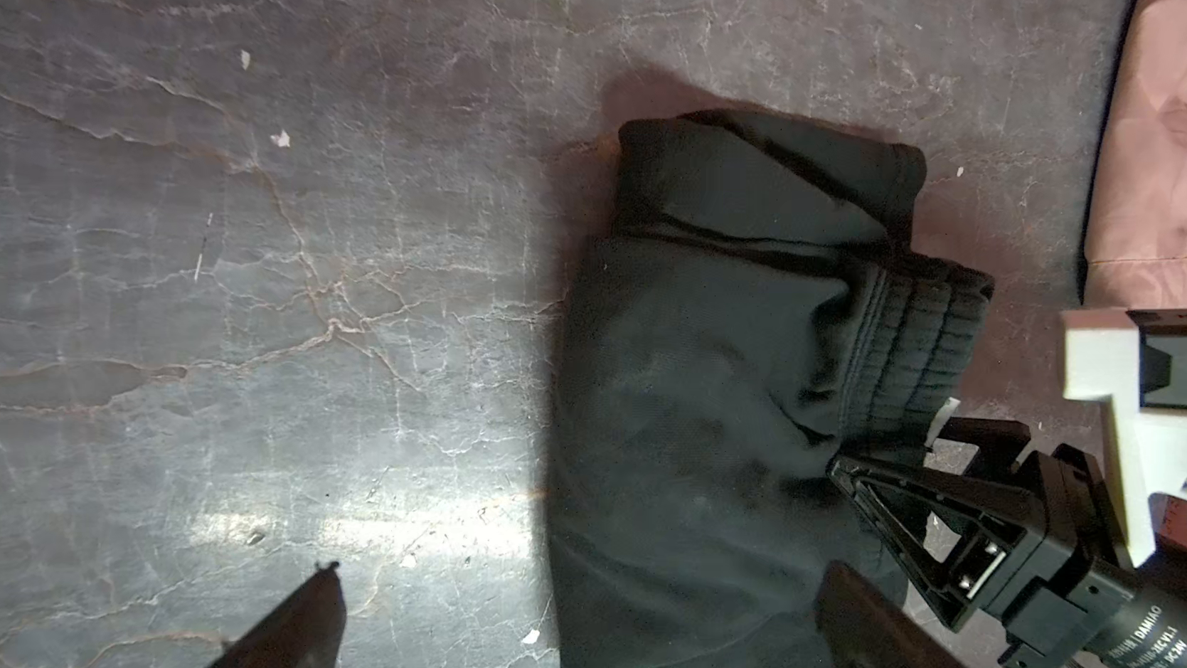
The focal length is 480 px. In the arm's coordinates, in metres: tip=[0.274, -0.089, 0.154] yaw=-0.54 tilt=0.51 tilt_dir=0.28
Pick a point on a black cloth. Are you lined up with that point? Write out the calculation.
Black cloth: at (764, 334)
Going straight down, the gripper lands at: (464, 402)
Error right in the image: about 0.123 m
Error up in the image: about 0.033 m
Image right, in the arm's axes = (cos(yaw), sin(yaw)) = (cos(-0.54), sin(-0.54)) = (0.858, -0.514)
Image up, in the arm's axes = (-sin(yaw), cos(yaw)) = (0.514, 0.858)
Move = error right * image right + error up * image up = 0.123 * (0.858, -0.514) + 0.033 * (0.514, 0.858) = (0.122, -0.035) m
Target = tip + move = (0.274, -0.089) + (0.122, -0.035) = (0.396, -0.124) m
Distance to move = sqrt(0.122^2 + (-0.035)^2) = 0.127 m
Lined up (within 0.02 m)? 0.127 >= 0.02, so no
